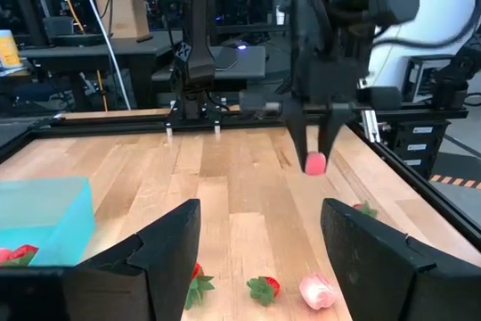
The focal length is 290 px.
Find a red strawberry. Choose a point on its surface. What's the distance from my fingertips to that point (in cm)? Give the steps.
Where the fingertips would meet: at (263, 213), depth ≈ 11.0 cm
Red strawberry: at (264, 286), depth ≈ 26.7 cm
Ahead = object depth - fingertip depth = 26.7 - 11.0 = 15.7 cm
Right of the fingertips ≈ 1.6 cm
Down from the fingertips ≈ 9.5 cm
Straight-line distance = sqrt(ahead^2 + right^2 + down^2) = sqrt(15.7^2 + 1.6^2 + 9.5^2) = 18.4 cm
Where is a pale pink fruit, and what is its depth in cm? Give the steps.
Pixel: (320, 293)
Opposite edges: (307, 303), (327, 280)
Size in pixels = sqrt((327 - 307)^2 + (303 - 280)^2) = 30 px
Actual size ≈ 2.7 cm
Distance = focal length * actual size / size in pixels = 290 * 2.7 / 30 = 26.1 cm
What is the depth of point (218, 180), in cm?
47.2
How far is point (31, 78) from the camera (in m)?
1.671
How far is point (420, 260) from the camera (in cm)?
6.2
